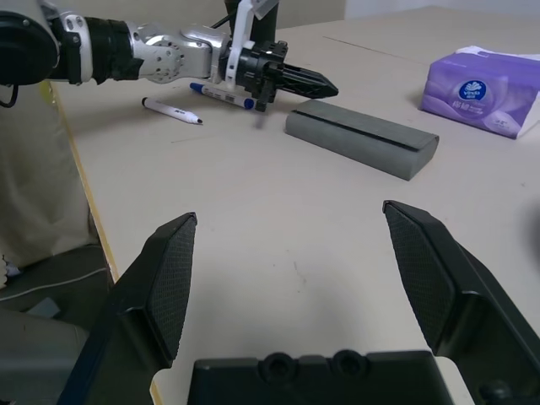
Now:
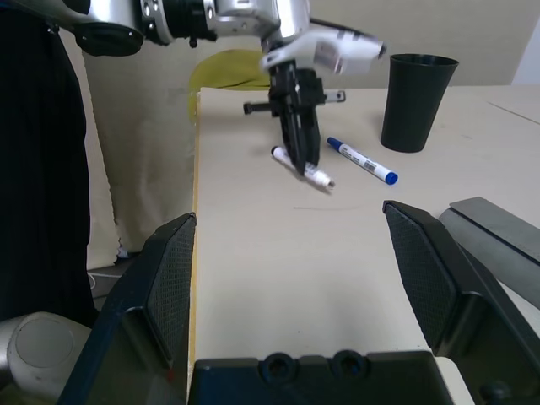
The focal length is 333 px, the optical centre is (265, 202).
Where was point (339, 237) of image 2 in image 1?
[213, 155]
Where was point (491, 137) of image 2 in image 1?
[324, 62]
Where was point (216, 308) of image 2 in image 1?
[121, 227]
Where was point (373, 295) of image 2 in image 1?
[246, 185]
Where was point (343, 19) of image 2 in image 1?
out of view
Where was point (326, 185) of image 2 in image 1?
[195, 121]
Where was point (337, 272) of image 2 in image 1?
[216, 178]
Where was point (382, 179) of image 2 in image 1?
[242, 108]
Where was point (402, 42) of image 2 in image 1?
out of view
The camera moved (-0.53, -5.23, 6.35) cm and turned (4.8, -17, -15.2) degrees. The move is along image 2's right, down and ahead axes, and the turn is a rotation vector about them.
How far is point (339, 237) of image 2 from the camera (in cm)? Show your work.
In image 1: (213, 155)
Lens distortion: small
Without the rotation = (213, 155) rotated by (-4.8, 17, 15.2) degrees = (322, 184)
Parallax in y = 184 - 237 = -53 px
Pixels from centre = 184 - 202 = -18 px
Depth = (focal length × move down - pixels from centre × move ahead) / parallax = (333 × (-5.23) - (-18) × 6.35) / (-53) = (-1741.59 - (-114.3)) / (-53) = -1627.29 / (-53) = 30.7 cm
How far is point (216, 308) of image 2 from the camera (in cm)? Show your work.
In image 1: (121, 227)
Lens distortion: small
Without the rotation = (121, 227) rotated by (-4.8, 17, 15.2) degrees = (221, 229)
Parallax in y = 229 - 308 = -79 px
Pixels from centre = 229 - 202 = 27 px
Depth = (focal length × move down - pixels from centre × move ahead) / parallax = (333 × (-5.23) - 27 × 6.35) / (-79) = (-1741.59 - 171.45) / (-79) = -1913.04 / (-79) = 24.2 cm
